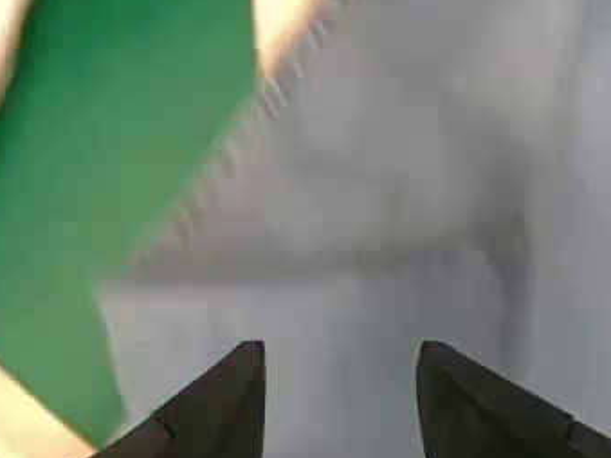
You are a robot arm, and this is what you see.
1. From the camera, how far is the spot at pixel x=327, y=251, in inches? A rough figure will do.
9 inches
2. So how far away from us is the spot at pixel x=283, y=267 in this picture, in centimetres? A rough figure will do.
23 centimetres
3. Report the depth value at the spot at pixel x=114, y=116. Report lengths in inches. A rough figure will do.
9 inches
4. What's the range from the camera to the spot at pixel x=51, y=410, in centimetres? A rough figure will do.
20 centimetres
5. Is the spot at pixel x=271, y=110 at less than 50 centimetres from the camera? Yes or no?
Yes
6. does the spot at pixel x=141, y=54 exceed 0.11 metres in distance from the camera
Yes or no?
Yes
